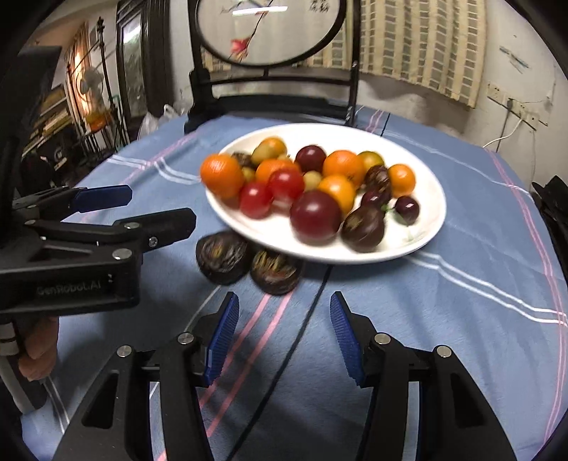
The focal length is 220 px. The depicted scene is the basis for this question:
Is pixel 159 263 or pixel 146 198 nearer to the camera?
pixel 159 263

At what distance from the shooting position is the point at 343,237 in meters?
0.168

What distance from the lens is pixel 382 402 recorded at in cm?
4.6

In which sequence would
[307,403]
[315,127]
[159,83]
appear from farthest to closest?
[159,83] → [315,127] → [307,403]

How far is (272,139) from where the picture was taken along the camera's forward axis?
242mm

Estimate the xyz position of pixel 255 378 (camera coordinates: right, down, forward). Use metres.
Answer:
(-0.018, 0.084, 0.115)

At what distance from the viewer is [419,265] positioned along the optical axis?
16.6cm

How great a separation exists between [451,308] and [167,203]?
0.309 m

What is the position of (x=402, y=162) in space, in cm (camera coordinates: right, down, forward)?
(15.3, -10.3, 24.3)

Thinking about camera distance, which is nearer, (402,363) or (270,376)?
(402,363)

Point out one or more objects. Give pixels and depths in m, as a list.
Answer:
- white plate [431, 198]: 0.190 m

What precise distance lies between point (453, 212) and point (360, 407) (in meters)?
0.243

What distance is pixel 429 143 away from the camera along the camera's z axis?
1.175ft

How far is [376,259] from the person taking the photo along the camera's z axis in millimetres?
131

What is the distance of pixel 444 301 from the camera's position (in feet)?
0.461

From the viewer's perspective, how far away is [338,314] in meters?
0.109

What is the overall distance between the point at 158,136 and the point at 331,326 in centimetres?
50.8

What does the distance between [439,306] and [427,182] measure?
0.142m
